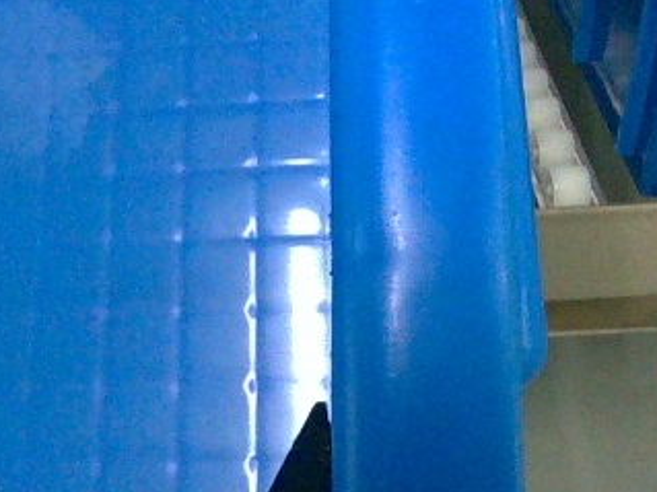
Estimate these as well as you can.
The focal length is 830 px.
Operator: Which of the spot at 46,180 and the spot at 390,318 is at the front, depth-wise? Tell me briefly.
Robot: That would be the spot at 390,318.
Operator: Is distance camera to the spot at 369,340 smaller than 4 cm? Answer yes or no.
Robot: No.
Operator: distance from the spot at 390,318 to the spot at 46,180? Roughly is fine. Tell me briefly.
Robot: Estimated: 20 cm.
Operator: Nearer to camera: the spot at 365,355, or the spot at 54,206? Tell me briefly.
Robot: The spot at 365,355.
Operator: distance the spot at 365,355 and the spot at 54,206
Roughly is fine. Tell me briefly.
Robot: It's about 20 cm.
